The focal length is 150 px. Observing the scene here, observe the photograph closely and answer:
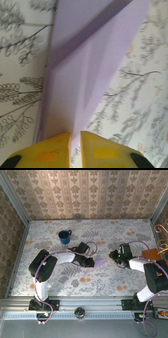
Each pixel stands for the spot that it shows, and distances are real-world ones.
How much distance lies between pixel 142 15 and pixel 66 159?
13.0cm

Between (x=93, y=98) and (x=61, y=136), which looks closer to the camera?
(x=61, y=136)

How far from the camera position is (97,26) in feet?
0.313

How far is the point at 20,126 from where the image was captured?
8.0cm

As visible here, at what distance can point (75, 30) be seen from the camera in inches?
3.39

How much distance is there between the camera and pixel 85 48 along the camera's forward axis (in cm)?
8.9

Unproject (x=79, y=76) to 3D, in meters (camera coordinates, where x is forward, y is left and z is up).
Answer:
(0.089, 0.003, 0.005)

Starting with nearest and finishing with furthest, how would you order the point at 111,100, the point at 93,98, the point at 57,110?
the point at 57,110 < the point at 93,98 < the point at 111,100

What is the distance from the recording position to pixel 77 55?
86 millimetres

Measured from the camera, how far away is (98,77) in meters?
0.105

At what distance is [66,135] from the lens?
8.3 centimetres

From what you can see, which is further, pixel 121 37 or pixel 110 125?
pixel 110 125

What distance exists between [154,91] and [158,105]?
0.029 metres

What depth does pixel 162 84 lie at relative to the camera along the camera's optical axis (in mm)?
194

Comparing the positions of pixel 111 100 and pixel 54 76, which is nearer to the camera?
pixel 54 76

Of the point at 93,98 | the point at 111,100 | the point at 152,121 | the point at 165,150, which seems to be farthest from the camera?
the point at 165,150

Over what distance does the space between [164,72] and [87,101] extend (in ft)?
0.444

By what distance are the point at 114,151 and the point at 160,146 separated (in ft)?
0.714

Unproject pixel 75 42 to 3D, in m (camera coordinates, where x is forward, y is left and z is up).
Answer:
(0.087, 0.005, 0.025)

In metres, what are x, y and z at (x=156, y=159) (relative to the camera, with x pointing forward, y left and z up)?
(0.247, -0.121, -0.125)

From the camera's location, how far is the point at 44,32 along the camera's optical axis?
0.078 meters

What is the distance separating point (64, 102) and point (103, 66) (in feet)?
0.130

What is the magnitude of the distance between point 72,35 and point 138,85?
0.322 feet
